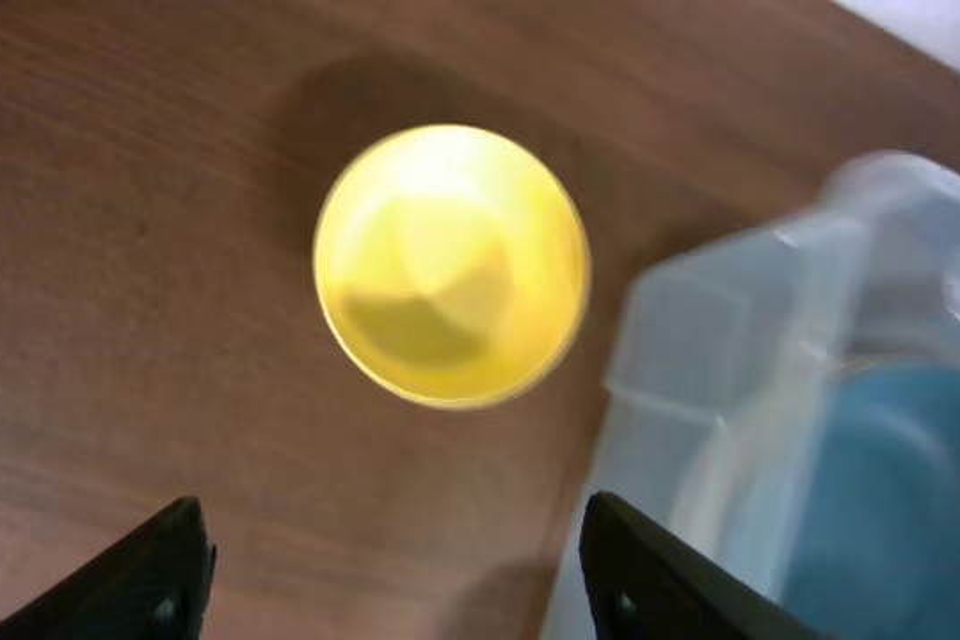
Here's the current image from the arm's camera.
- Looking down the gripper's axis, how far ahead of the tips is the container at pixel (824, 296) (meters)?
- Approximately 0.09 meters
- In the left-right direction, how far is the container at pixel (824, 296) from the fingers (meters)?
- 0.13 meters right
